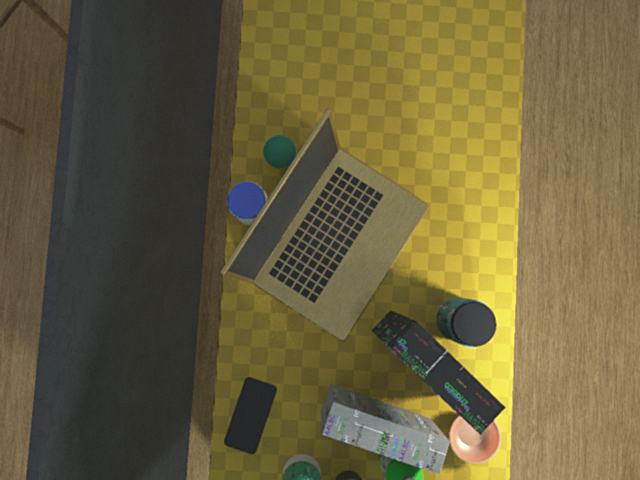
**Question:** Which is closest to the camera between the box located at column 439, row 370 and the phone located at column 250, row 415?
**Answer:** box

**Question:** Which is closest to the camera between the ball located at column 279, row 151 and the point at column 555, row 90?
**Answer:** ball located at column 279, row 151

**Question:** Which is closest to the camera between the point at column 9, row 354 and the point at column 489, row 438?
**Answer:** point at column 489, row 438

